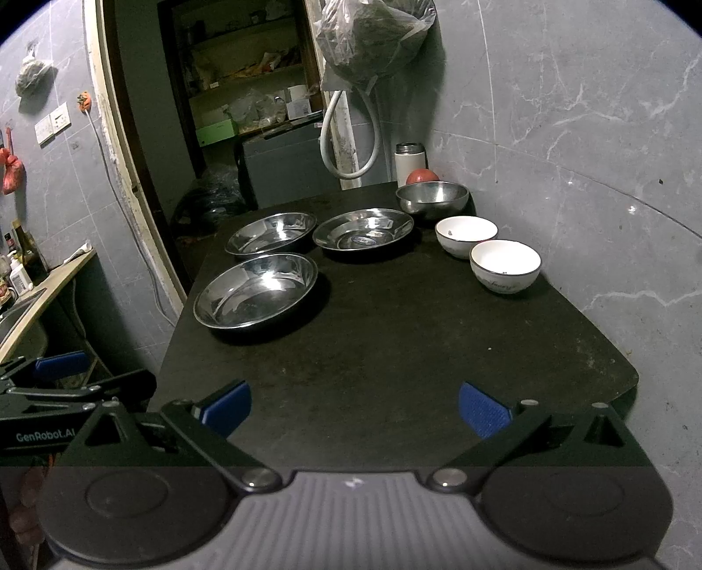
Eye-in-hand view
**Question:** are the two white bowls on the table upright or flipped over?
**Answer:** upright

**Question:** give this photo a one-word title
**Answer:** tableware

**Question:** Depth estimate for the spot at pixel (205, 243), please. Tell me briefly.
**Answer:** It's 181.8 cm away.

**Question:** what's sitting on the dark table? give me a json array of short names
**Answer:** ["shiny metal dishes", "metal bowl", "white bowls", "round red object", "white bottle with dark lid"]

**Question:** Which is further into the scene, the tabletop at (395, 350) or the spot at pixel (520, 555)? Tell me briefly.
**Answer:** The tabletop at (395, 350), I'd say.

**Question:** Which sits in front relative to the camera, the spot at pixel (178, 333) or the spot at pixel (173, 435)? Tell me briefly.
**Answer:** The spot at pixel (173, 435) is closer to the camera.

